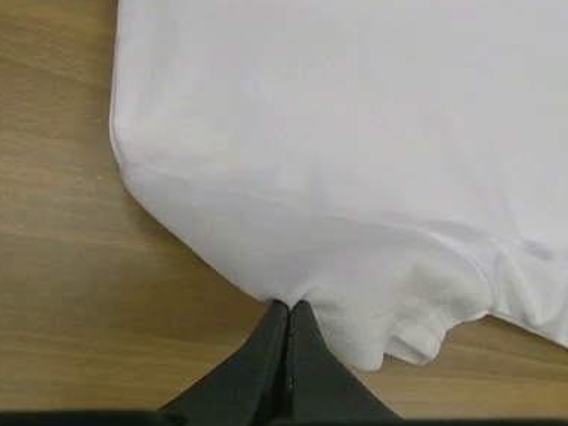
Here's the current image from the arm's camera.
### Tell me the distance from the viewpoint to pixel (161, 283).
10.1 inches from the camera.

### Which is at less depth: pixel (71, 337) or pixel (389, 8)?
The nearer one is pixel (71, 337).

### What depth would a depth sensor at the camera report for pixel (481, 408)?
11.5 inches or so.

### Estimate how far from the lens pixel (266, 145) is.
Depth: 10.2 inches.

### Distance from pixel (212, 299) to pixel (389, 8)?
Straight line: 6.5 inches.

